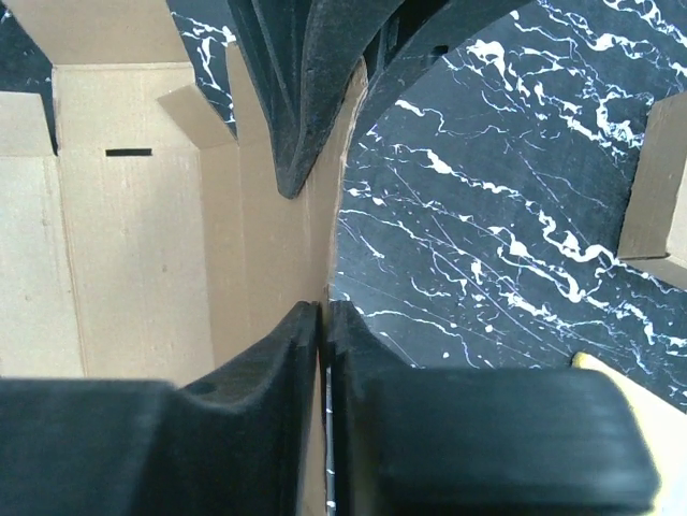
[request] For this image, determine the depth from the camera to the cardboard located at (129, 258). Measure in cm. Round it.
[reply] 28 cm or so.
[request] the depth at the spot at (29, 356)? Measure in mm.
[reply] Close to 272 mm.
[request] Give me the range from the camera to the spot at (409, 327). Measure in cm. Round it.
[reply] Somewhere near 36 cm.
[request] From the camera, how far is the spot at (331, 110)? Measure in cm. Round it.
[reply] Looks like 13 cm.
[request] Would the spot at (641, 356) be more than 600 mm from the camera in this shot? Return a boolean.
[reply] false
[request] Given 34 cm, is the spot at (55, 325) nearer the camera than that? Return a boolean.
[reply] true
